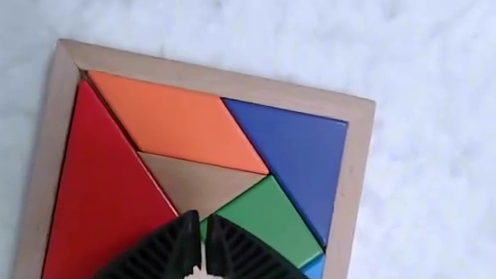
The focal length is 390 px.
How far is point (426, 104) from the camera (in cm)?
15.7
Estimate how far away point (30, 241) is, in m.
0.144
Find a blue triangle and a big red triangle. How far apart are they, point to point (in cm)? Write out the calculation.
Blue triangle: pixel (300, 145), depth ≈ 14.5 cm
Big red triangle: pixel (110, 203), depth ≈ 14.4 cm
Offset across the image ≈ 7.3 cm
Depth offset = 14.5 − 14.4 = 0.1 cm
Total distance = √(offset across the image² + depth offset²) = √(7.3² + 0.1²) = 7.3 cm
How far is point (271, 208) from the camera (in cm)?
14.4
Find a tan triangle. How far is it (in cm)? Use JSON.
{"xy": [203, 188], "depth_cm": 14.4}
